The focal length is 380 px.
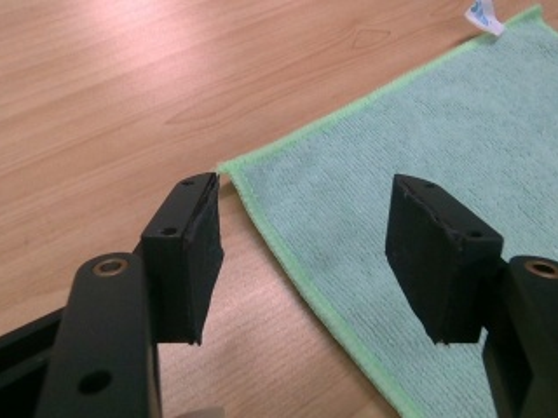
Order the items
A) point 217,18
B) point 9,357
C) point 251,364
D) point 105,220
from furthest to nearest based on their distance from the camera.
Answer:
point 217,18 → point 105,220 → point 251,364 → point 9,357

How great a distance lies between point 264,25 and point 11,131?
0.16 meters

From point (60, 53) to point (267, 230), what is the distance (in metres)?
0.17

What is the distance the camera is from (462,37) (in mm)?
247

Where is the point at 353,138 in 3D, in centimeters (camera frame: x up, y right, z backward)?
(3.7, 3.9, -20.0)

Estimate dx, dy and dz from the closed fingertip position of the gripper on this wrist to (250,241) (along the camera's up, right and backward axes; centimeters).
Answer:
(-1.9, -1.8, -6.1)

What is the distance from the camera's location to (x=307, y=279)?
0.16 metres

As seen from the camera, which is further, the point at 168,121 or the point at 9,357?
the point at 168,121

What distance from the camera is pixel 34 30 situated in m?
0.23

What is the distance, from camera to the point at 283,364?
14.4cm

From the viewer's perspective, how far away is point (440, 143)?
20.1 cm

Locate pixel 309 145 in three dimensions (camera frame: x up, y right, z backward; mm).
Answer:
(33, 16, -196)

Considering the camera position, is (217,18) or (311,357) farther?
(217,18)

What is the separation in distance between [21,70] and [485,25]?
28.3 cm

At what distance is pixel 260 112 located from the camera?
206mm

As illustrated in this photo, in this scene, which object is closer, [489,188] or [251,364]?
[251,364]

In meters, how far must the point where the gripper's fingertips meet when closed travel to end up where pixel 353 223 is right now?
0.07

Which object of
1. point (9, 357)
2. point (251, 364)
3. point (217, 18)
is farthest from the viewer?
point (217, 18)

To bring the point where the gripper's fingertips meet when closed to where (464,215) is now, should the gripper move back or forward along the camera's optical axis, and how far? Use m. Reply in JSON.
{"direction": "back", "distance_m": 0.028}

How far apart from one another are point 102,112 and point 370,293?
6.46 inches

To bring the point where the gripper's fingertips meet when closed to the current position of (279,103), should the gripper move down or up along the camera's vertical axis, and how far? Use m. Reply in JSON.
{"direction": "up", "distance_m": 0.054}

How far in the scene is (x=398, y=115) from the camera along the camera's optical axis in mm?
209

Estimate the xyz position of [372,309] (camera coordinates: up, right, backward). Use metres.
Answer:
(-0.041, 0.038, -0.155)

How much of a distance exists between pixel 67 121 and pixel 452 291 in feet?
0.66

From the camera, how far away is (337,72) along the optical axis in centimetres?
22.5

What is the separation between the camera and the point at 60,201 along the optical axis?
0.17 meters

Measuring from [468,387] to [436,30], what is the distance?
8.56 inches
